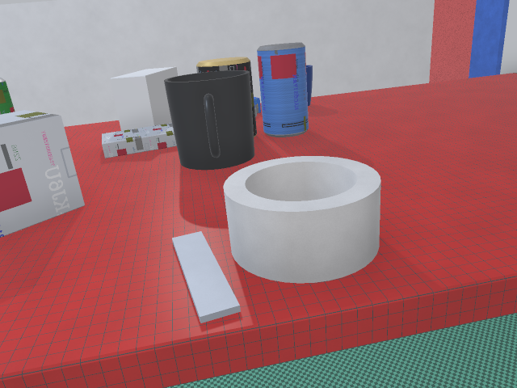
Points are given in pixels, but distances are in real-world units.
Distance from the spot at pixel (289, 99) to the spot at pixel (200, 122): 0.158 m
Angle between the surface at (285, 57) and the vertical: 0°
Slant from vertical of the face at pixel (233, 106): 2°
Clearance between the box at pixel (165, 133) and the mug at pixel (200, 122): 0.045 m
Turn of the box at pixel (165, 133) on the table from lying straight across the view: 20°
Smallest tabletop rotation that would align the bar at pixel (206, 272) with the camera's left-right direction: 70°
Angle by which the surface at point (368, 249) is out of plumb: 0°
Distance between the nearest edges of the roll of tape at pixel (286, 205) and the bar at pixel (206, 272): 0.013 m
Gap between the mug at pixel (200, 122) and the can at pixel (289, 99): 0.055 m
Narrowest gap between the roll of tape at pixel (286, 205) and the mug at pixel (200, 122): 0.107 m
